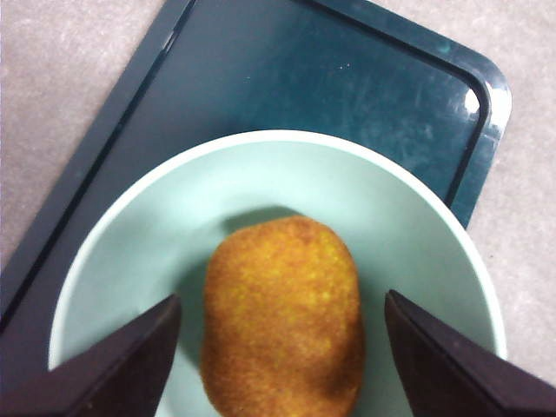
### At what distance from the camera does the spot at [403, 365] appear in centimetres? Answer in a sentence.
The distance from the camera to the spot at [403, 365] is 10.7 cm.

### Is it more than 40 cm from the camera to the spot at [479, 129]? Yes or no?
no

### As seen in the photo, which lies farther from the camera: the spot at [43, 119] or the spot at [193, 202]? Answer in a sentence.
Of the spot at [43, 119] and the spot at [193, 202], the more remote from the camera is the spot at [43, 119].

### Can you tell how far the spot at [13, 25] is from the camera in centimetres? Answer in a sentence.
The z-distance from the camera to the spot at [13, 25] is 18.1 cm.

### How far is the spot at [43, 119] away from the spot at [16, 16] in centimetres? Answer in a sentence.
From the spot at [43, 119] to the spot at [16, 16] it is 5.4 cm.

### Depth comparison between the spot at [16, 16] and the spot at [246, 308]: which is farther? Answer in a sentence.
Measured from the camera, the farther of the spot at [16, 16] and the spot at [246, 308] is the spot at [16, 16].

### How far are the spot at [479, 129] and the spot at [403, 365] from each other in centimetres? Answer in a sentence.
In the real scene, the spot at [479, 129] and the spot at [403, 365] are separated by 12.0 cm, point to point.

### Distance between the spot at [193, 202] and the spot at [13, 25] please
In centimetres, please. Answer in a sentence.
The estimated distance from the spot at [13, 25] to the spot at [193, 202] is 13.3 cm.

